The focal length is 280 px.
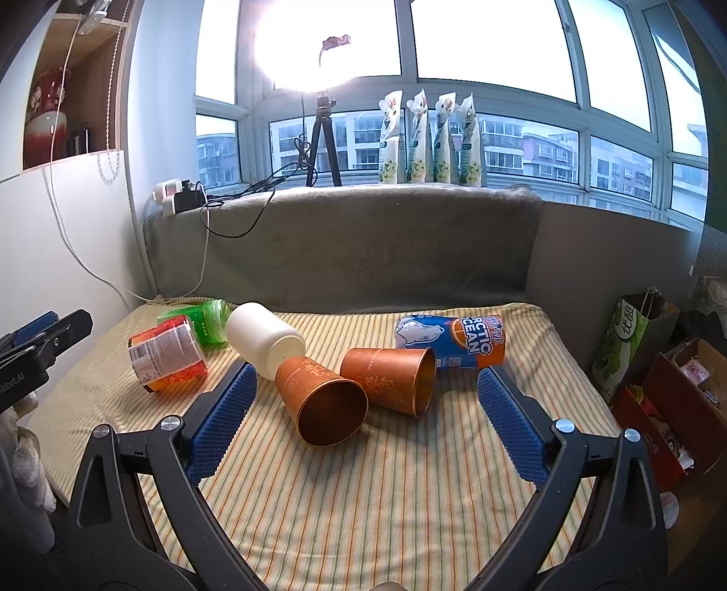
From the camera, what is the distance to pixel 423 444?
22.6 cm

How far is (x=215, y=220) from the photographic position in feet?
1.562

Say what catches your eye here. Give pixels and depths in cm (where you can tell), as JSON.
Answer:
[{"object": "cream cup", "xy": [266, 339], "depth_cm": 29.2}, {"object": "grey padded wall", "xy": [345, 245], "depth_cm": 47.7}, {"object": "striped cloth", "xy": [390, 500], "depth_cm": 17.5}, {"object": "paper bag", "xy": [631, 341]}]

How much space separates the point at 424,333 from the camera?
11.69 inches

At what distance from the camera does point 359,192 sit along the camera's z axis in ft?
1.464

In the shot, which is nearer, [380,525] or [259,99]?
[380,525]

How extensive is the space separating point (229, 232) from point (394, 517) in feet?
1.678

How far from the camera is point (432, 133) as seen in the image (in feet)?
1.837

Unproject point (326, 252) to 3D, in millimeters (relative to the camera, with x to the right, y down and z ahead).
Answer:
(-67, -61, 484)

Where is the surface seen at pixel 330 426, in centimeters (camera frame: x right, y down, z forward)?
(-3.4, 13.3, 24.6)

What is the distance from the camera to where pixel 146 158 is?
1.675 ft

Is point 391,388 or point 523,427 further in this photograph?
point 391,388

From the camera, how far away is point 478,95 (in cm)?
94.9

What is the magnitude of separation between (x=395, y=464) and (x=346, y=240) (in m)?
0.358

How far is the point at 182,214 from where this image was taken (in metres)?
0.485

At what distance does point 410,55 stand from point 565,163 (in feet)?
2.923

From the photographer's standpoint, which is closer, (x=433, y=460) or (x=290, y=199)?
(x=433, y=460)

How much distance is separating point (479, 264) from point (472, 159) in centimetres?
26.0
